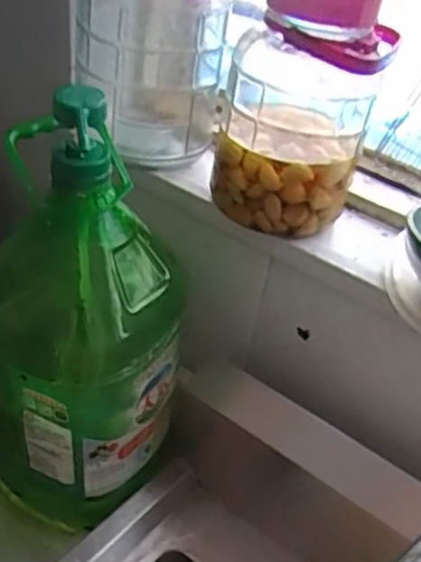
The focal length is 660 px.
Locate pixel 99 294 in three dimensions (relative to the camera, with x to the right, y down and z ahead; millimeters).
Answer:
(-96, 12, 573)

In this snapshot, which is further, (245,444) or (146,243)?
(245,444)

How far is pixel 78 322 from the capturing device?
1.864ft

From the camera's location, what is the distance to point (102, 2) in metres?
0.671

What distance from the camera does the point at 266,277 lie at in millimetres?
714

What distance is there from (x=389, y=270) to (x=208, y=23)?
30.2 cm

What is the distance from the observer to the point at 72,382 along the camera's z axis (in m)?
0.573

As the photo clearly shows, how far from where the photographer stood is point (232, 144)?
25.06 inches

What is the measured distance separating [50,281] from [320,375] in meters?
0.300

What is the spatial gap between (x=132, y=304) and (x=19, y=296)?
0.116 meters

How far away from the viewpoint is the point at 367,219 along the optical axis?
0.730 m

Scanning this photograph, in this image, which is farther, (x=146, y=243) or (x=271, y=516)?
(x=271, y=516)

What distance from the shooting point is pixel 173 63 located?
681 mm

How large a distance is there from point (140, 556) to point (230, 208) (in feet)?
1.232

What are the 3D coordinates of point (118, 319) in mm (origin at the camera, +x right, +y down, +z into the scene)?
(-81, 34, 581)

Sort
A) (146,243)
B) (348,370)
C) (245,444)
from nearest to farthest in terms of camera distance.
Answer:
(146,243) → (348,370) → (245,444)

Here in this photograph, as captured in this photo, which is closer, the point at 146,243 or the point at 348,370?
the point at 146,243

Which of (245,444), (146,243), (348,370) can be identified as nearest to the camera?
(146,243)

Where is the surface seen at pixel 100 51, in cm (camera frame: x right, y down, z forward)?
(-10.8, -22.0, 68.3)

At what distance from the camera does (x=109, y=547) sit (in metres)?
0.663

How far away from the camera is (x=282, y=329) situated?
0.719 meters

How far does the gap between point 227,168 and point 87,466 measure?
32.3cm

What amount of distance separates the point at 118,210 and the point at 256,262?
0.615 ft
